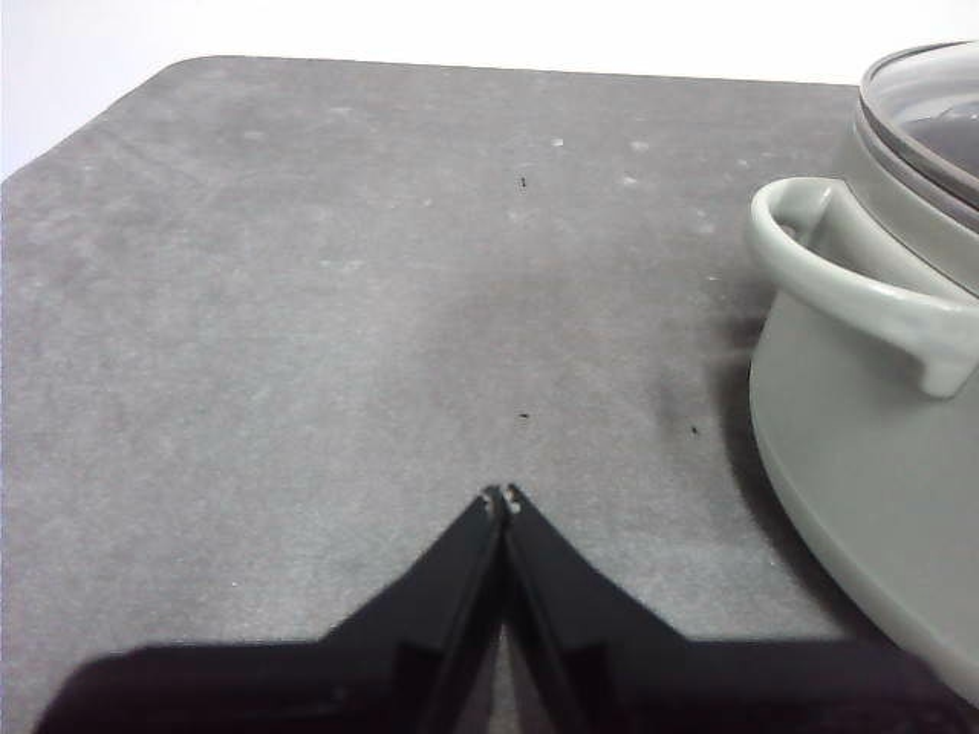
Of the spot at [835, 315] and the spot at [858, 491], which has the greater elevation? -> It's the spot at [835, 315].
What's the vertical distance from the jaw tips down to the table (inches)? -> The tips are 3.9 in up.
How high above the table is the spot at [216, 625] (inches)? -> It's 0.0 in up.
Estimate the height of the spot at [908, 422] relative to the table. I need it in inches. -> It's 3.4 in up.
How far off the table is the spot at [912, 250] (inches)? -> Its height is 4.8 in.
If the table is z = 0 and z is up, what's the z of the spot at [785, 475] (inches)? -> It's 1.4 in up.
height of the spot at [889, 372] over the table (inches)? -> Its height is 3.7 in.
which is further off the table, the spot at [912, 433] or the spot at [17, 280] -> It's the spot at [912, 433].
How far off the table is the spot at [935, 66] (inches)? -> It's 5.4 in up.
